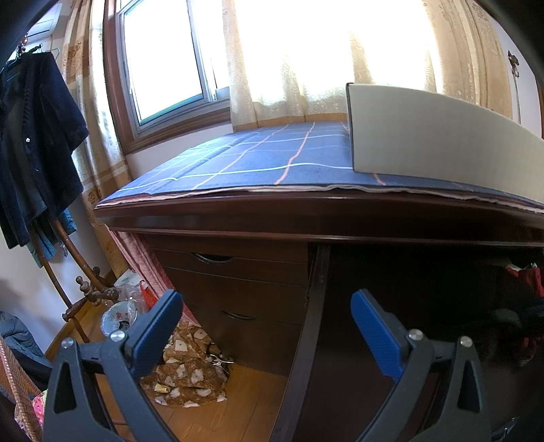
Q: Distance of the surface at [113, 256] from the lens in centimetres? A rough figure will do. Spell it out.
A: One hundred nine centimetres
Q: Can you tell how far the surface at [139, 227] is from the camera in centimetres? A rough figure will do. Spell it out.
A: Twenty-six centimetres
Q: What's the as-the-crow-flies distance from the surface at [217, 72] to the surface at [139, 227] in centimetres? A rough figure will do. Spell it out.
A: Eighty-two centimetres
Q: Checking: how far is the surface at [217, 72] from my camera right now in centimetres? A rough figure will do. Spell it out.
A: Sixty-nine centimetres
